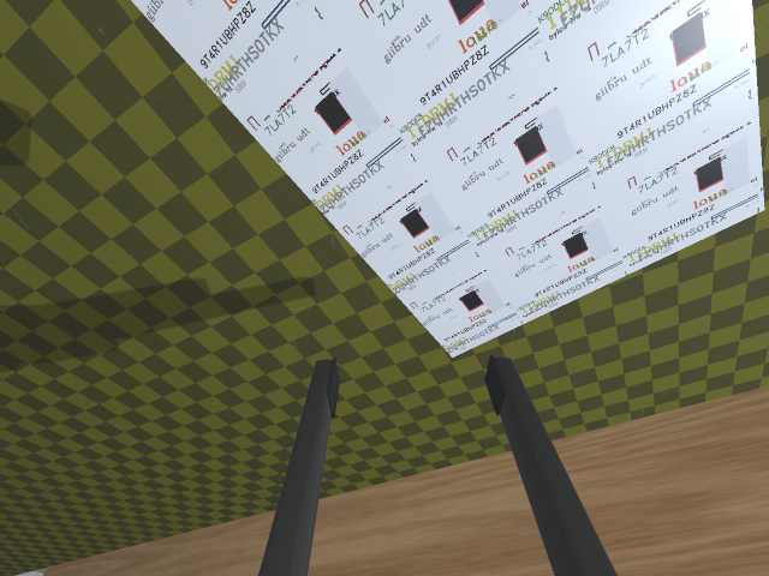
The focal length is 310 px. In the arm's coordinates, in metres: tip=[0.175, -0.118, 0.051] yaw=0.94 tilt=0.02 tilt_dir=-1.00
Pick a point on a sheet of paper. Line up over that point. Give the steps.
Sheet of paper: pixel (494, 135)
Spot straight below the gripper: (402, 256)
Gap right in the picture ~ 0.046 m
Gap up in the picture ~ 0.071 m
Picture right, in the arm's axes = (cos(yaw), sin(yaw)) = (cos(0.94), sin(0.94)) = (0.590, 0.808)
Picture up, in the arm's axes = (-sin(yaw), cos(yaw)) = (-0.808, 0.590)
Move = gap right * picture right + gap up * picture up = 0.046 * (0.590, 0.808) + 0.071 * (-0.808, 0.590) = (-0.030, 0.079) m
Goal = tip + move = (0.175, -0.118) + (-0.030, 0.079) = (0.145, -0.039) m
Length of the move = sqrt((-0.030)**2 + 0.079**2) = 0.085 m
Lined up before moving (within 0.02 m)? 0.085 >= 0.02, so no
